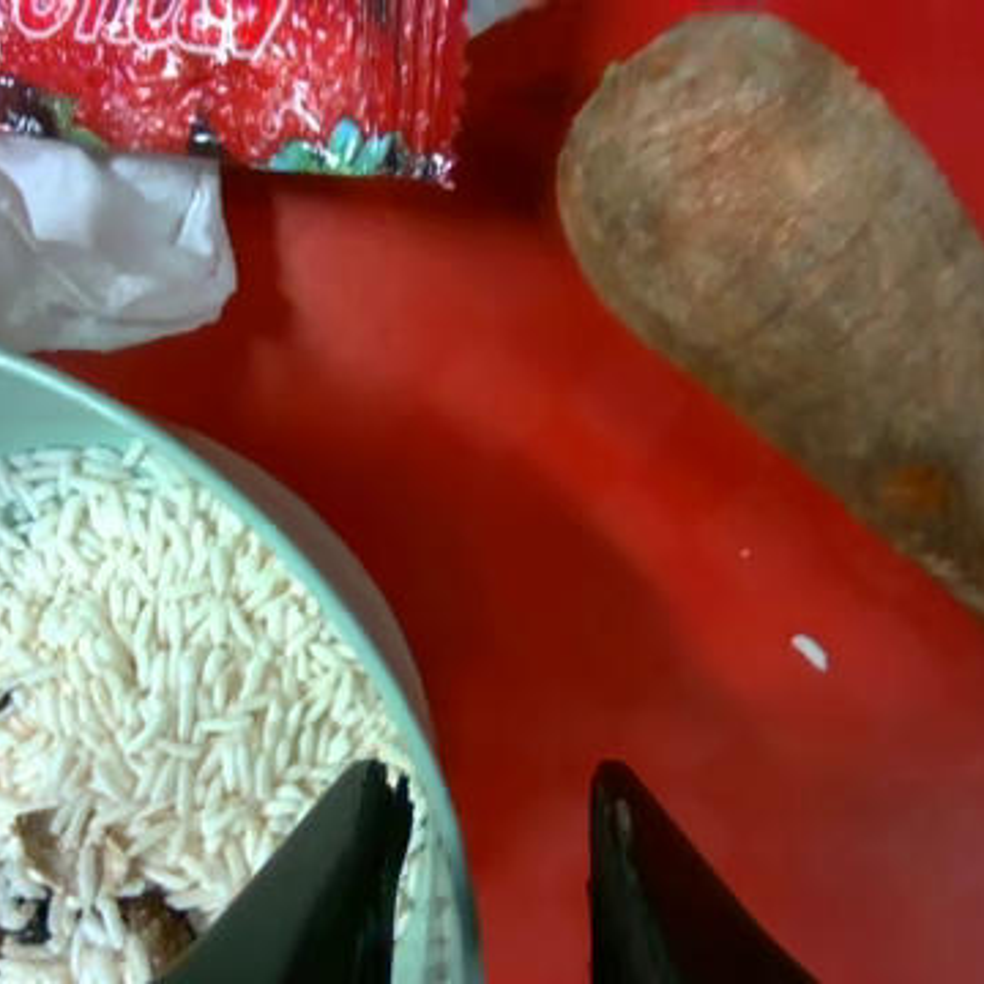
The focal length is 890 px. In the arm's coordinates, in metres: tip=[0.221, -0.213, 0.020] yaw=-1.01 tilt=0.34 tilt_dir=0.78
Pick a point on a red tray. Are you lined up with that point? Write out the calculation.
Red tray: at (608, 556)
Going straight down, the gripper lands at: (506, 714)
Gap right in the image ≈ 0.014 m
Gap up in the image ≈ 0.022 m
Image right, in the arm's axes = (cos(yaw), sin(yaw)) = (cos(-1.01), sin(-1.01)) = (0.532, -0.847)
Image up, in the arm's axes = (-sin(yaw), cos(yaw)) = (0.847, 0.532)
Move = gap right × image right + gap up × image up = 0.014 × (0.532, -0.847) + 0.022 × (0.847, 0.532) = (0.026, 0.000) m
New position = tip + move = (0.221, -0.213) + (0.026, 0.000) = (0.247, -0.213) m
Length of the move = √(0.026² + 0.000²) = 0.026 m
Lined up (within 0.02 m)? 0.026 ≥ 0.02, so no
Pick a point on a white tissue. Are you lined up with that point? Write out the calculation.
White tissue: at (17, 241)
Going straight down, the gripper lands at: (506, 714)
Gap right in the image ≈ -0.055 m
Gap up in the image ≈ 0.061 m
Image right, in the arm's axes = (cos(yaw), sin(yaw)) = (cos(-1.01), sin(-1.01)) = (0.532, -0.847)
Image up, in the arm's axes = (-sin(yaw), cos(yaw)) = (0.847, 0.532)
Move = gap right × image right + gap up × image up = -0.055 × (0.532, -0.847) + 0.061 × (0.847, 0.532) = (0.022, 0.079) m
New position = tip + move = (0.221, -0.213) + (0.022, 0.079) = (0.243, -0.134) m
Length of the move = √(0.022² + 0.079²) = 0.082 m
Lined up (within 0.02 m)? 0.082 ≥ 0.02, so no
